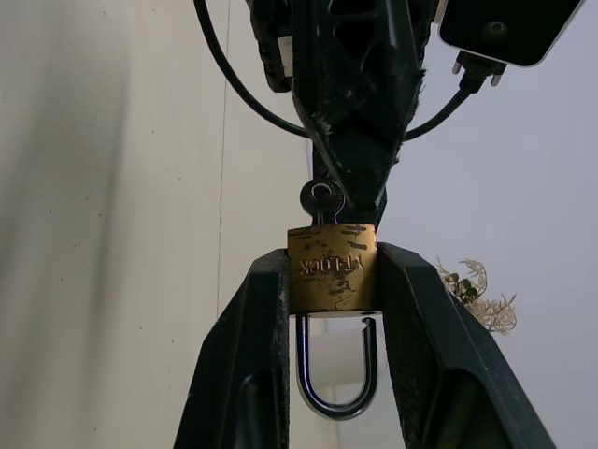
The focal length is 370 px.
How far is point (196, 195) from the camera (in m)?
0.295
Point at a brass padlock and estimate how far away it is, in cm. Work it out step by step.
Location: (331, 256)
Endpoints: (332, 224), (335, 315)
Apparent size = sqrt((335 - 332)^2 + (315 - 224)^2) = 91 px
True size: about 2.3 cm
Depth = focal length * true size / apparent size = 370 * 2.3 / 91 = 9.4 cm
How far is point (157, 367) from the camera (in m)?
0.209
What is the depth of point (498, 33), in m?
0.129
